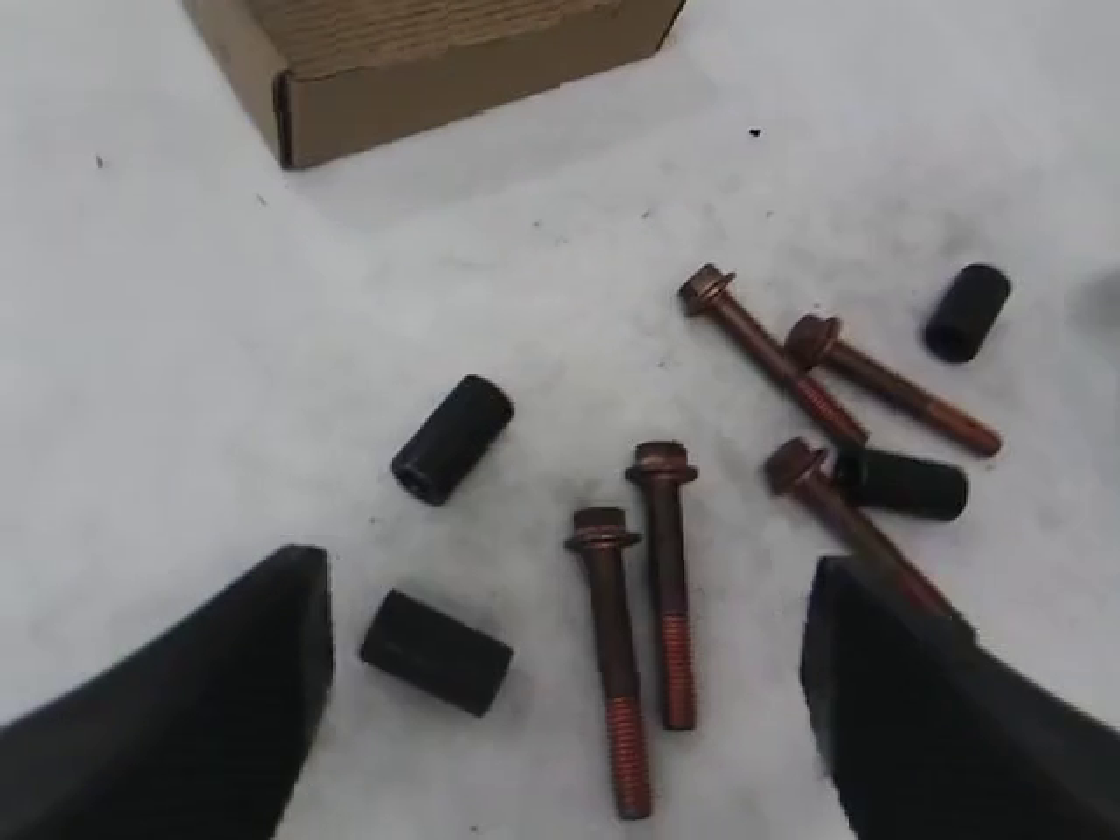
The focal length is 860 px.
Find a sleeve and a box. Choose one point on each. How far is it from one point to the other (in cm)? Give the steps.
Sleeve: pixel (440, 653), depth: about 20.6 cm
Box: pixel (440, 72), depth: about 26.0 cm
Difference in the image plane: about 15.8 cm
Depth difference = 26.0 - 20.6 = 5.4 cm
Total distance = sqrt(difference in the image plane^2 + depth difference^2) = sqrt(15.8^2 + 5.4^2) = 16.7 cm
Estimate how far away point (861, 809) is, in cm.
10.1
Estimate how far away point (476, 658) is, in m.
0.208
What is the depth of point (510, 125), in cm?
29.3
